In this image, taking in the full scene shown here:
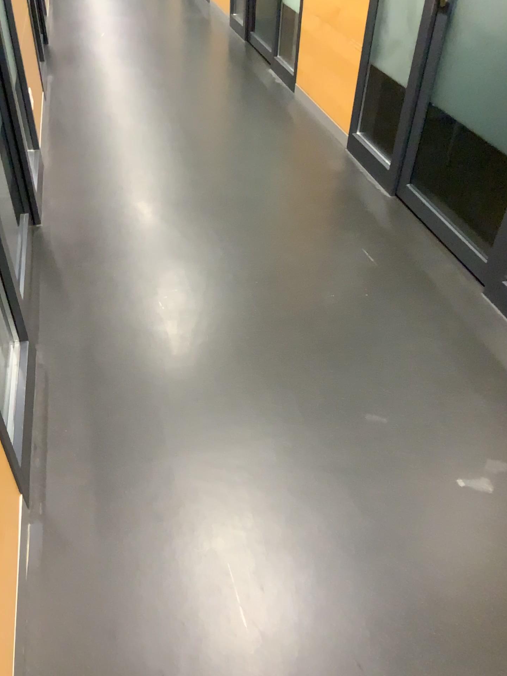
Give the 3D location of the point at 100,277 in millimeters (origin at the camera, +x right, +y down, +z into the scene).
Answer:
(-637, -253, 2344)

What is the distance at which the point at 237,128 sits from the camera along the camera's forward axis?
145 inches

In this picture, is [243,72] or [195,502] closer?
[195,502]

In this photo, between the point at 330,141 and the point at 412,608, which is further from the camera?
the point at 330,141

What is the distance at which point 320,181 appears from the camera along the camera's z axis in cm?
314

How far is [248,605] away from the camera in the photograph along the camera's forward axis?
1.35 meters

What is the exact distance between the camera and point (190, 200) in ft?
9.50

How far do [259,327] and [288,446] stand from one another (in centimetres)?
57

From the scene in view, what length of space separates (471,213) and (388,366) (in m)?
1.30

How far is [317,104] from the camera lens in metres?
3.88

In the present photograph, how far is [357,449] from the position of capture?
173 cm

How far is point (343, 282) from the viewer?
2.40m

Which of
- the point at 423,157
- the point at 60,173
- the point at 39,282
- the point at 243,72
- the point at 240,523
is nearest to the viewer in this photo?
the point at 240,523

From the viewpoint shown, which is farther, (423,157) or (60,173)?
(423,157)

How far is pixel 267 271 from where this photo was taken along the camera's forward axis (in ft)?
7.99

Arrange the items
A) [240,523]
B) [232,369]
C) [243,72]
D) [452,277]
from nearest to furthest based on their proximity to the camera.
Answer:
[240,523], [232,369], [452,277], [243,72]

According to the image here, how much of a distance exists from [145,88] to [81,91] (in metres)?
0.47

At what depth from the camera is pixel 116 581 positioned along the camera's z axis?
1378 millimetres

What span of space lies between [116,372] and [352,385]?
81 centimetres

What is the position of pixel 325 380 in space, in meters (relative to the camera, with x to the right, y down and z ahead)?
(0.25, 0.15, 1.95)

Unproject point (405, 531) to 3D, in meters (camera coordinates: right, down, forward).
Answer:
(0.41, 0.52, 1.52)

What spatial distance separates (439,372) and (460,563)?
721 mm

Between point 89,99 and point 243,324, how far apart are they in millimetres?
2785
